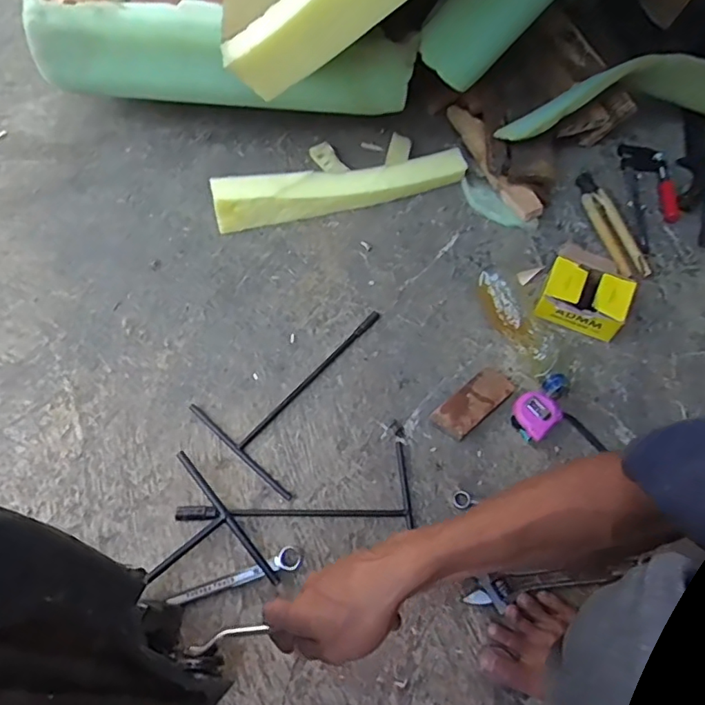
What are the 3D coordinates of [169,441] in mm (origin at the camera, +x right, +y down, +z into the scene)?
(-237, 115, 701)

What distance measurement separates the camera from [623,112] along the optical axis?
3.238 ft

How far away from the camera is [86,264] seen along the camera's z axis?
81.9 centimetres

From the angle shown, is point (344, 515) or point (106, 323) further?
point (106, 323)

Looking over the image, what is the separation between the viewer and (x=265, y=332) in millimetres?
785

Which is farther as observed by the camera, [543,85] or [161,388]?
[543,85]

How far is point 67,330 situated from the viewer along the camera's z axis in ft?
2.51

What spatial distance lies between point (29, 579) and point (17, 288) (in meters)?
0.63

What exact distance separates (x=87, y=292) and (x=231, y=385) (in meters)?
0.27

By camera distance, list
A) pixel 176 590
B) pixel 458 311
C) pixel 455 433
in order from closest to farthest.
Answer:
pixel 176 590 → pixel 455 433 → pixel 458 311

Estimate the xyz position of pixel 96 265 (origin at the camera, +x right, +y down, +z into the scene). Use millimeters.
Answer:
(-386, -132, 820)

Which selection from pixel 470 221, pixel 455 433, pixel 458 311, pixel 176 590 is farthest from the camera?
pixel 470 221

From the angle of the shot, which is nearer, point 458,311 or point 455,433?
point 455,433

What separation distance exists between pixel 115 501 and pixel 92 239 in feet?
1.36

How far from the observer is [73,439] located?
27.24 inches

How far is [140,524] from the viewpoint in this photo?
0.65 m

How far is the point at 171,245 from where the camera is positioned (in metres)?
0.85

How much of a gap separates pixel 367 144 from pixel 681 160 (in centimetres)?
59.2

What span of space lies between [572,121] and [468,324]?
0.45 metres

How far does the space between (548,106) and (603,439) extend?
1.874 feet

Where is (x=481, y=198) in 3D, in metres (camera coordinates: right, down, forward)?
(0.221, -0.263, 0.925)

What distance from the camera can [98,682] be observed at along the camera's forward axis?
36.0 cm

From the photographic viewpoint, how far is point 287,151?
95.3 centimetres
